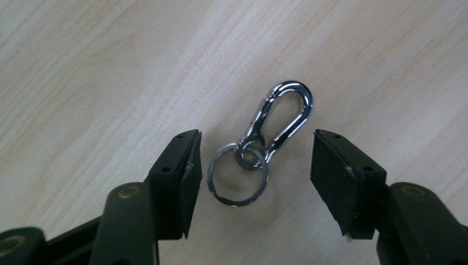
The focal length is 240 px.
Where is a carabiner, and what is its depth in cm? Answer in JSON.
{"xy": [252, 140], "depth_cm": 11.6}
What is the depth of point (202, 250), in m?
0.124
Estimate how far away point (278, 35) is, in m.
0.118
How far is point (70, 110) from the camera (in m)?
0.118
